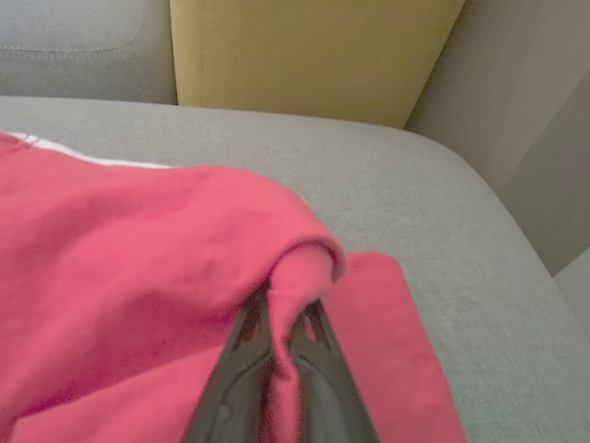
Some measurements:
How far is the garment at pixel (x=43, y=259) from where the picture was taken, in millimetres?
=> 117 millimetres
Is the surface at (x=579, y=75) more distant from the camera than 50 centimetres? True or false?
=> False
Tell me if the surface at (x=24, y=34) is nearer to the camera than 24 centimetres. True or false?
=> False
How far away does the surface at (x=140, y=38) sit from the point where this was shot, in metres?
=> 0.504 metres
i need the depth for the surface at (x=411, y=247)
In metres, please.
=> 0.287 metres
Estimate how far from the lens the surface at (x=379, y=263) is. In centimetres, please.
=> 24.3 centimetres
